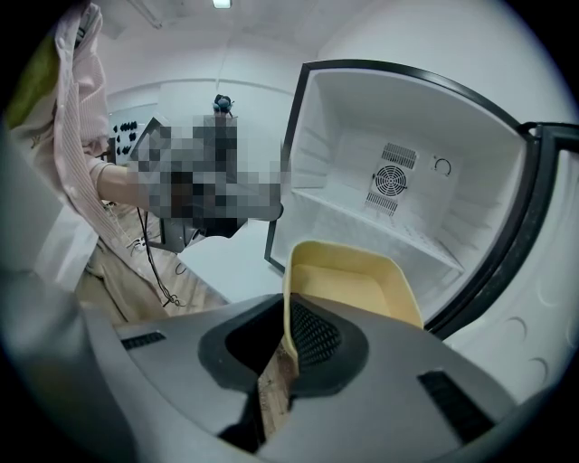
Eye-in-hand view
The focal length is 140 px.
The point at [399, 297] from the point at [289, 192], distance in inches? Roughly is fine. ~10 inches
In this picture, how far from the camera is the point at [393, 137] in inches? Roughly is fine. ~11 inches
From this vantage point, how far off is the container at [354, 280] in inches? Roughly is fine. ~6 inches
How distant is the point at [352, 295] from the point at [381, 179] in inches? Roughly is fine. ~13 inches
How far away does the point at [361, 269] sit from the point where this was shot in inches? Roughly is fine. ~6 inches
